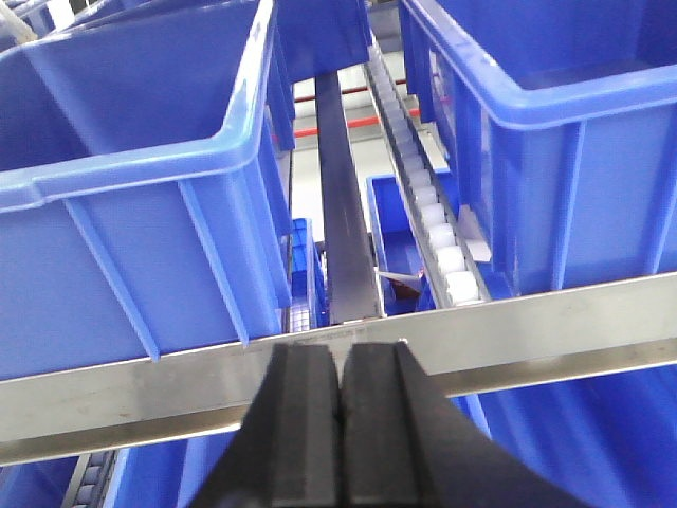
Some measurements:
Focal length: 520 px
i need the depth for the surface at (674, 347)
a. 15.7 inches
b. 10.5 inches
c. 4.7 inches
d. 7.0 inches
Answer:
a
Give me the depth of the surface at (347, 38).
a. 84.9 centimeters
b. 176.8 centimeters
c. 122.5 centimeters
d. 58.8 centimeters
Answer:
a
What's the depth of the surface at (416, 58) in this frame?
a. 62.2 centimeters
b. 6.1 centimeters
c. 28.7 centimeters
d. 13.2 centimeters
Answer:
a
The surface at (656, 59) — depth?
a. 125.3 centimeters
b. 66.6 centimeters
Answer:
b
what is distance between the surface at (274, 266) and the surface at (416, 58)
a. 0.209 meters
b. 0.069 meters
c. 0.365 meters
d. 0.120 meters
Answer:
c
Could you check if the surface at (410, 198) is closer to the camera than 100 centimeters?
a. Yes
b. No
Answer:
a
